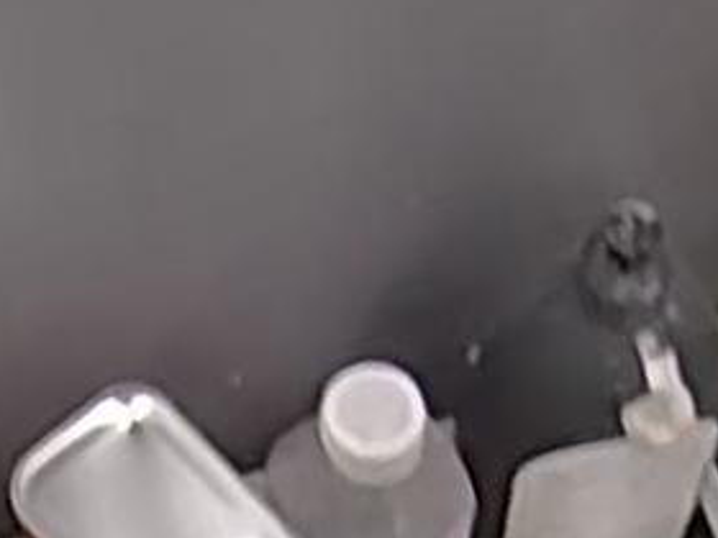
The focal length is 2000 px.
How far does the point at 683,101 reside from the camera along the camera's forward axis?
80.5 cm

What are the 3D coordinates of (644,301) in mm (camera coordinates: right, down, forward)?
(90, 10, 638)

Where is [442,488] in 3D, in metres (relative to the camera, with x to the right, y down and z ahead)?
(0.027, 0.073, 0.667)

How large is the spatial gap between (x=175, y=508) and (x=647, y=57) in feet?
0.993

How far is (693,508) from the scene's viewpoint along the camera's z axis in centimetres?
78.3

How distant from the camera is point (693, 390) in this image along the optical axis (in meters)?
0.665

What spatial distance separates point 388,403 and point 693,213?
0.729 feet

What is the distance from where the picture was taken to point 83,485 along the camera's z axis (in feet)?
2.149

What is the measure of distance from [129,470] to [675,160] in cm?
26.9

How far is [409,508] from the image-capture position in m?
0.658

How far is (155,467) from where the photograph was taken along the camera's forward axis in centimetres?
66.1

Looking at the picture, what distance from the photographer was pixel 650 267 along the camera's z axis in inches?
24.93

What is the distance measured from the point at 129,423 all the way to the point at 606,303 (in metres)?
0.163

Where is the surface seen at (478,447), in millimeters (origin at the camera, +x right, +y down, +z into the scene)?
(43, 64, 724)

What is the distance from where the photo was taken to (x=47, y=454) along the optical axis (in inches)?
25.78

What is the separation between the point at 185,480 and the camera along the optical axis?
0.659 meters

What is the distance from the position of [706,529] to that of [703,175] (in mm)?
139

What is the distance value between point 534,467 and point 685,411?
0.063m
